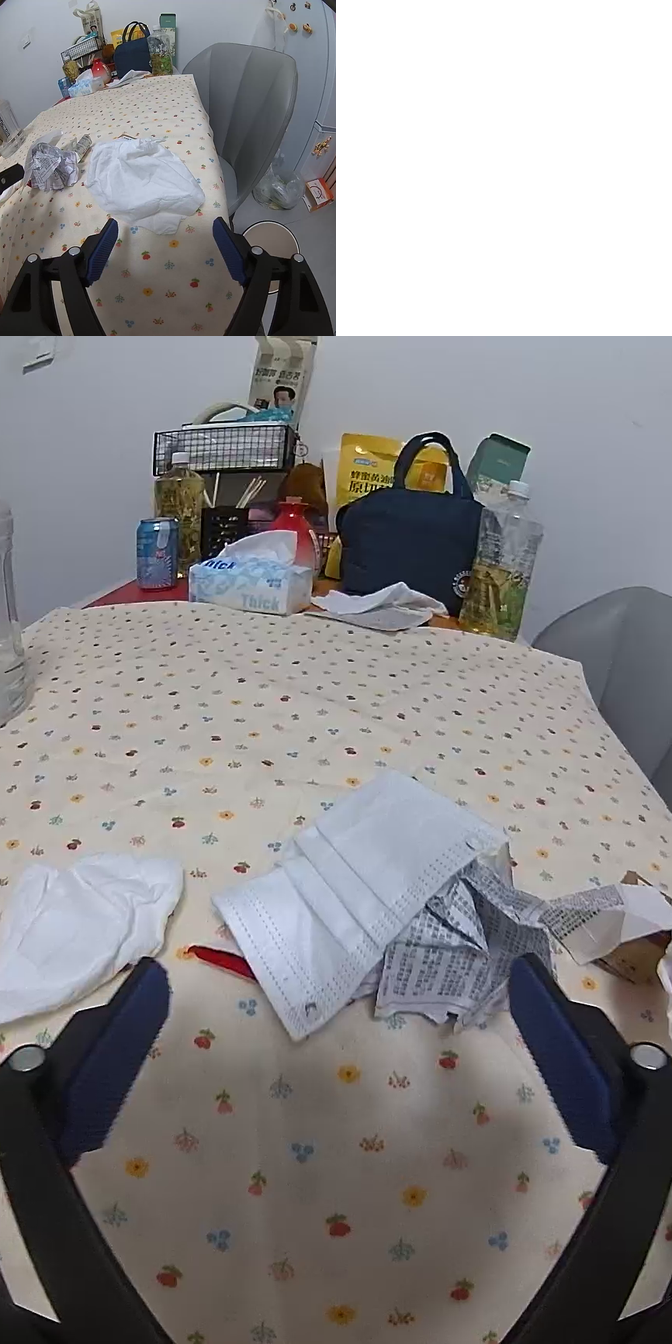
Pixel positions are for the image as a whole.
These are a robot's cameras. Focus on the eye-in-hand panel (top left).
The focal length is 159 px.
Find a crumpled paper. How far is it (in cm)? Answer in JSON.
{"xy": [51, 168], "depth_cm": 15.7}
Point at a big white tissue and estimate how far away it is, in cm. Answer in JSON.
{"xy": [143, 178], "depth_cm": 13.6}
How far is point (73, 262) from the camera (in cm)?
6.2
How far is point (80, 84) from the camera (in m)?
0.498
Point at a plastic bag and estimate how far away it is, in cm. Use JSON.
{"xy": [278, 191], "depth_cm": 75.9}
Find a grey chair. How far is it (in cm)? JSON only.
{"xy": [246, 108], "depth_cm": 43.5}
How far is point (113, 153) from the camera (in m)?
0.142
